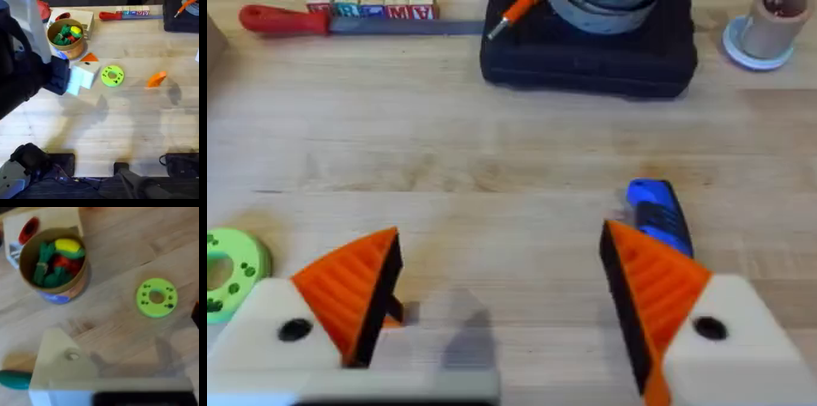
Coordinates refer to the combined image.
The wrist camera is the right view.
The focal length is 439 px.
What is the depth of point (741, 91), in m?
0.511
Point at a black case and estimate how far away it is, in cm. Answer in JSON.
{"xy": [590, 43], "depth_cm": 46.1}
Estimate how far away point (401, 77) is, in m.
0.520
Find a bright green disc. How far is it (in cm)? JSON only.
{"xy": [210, 274], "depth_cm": 41.5}
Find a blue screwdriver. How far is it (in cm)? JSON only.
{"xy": [654, 216], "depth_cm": 40.7}
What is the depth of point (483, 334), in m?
0.397
